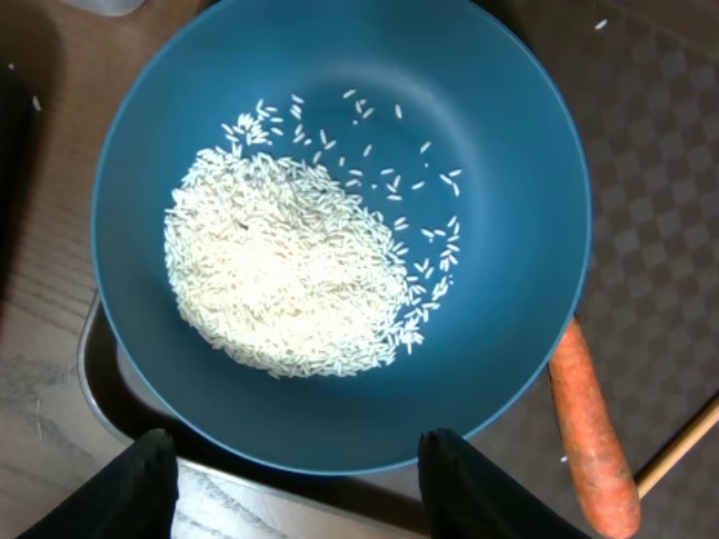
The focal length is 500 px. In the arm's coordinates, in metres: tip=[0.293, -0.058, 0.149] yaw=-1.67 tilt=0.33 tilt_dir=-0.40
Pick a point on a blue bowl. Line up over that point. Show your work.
Blue bowl: pixel (430, 59)
Spot straight below the gripper: (265, 307)
Offset right in the image ≈ 0.070 m
Offset up in the image ≈ 0.112 m
Image right, in the arm's axes = (cos(yaw), sin(yaw)) = (cos(-1.67), sin(-1.67)) = (-0.099, -0.995)
Image up, in the arm's axes = (-sin(yaw), cos(yaw)) = (0.995, -0.099)
Move = offset right * image right + offset up * image up = 0.070 * (-0.099, -0.995) + 0.112 * (0.995, -0.099) = (0.105, -0.081) m
New position = tip + move = (0.293, -0.058) + (0.105, -0.081) = (0.398, -0.139) m
Distance to move = sqrt(0.105^2 + (-0.081)^2) = 0.133 m
Lined up before the move (within 0.02 m)? 0.133 >= 0.02, so no
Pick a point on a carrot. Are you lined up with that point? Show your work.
Carrot: pixel (598, 462)
Spot straight below the gripper: (265, 307)
Offset right in the image ≈ 0.168 m
Offset up in the image ≈ -0.079 m
Image right, in the arm's axes = (cos(yaw), sin(yaw)) = (cos(-1.67), sin(-1.67)) = (-0.099, -0.995)
Image up, in the arm's axes = (-sin(yaw), cos(yaw)) = (0.995, -0.099)
Move = offset right * image right + offset up * image up = 0.168 * (-0.099, -0.995) + (-0.079) * (0.995, -0.099) = (-0.095, -0.159) m
New position = tip + move = (0.293, -0.058) + (-0.095, -0.159) = (0.198, -0.217) m
Distance to move = sqrt((-0.095)^2 + (-0.159)^2) = 0.185 m
Lined up (within 0.02 m)? 0.185 >= 0.02, so no
